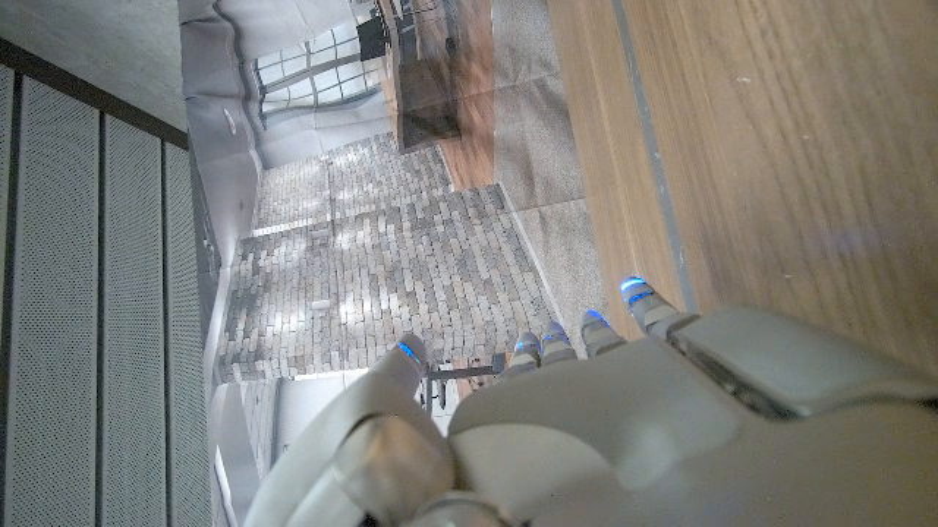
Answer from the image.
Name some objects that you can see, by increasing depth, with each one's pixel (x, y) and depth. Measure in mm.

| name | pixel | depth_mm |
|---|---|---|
| grey perforated panel | [134, 450] | 1142 |
| grey perforated panel | [189, 460] | 1301 |

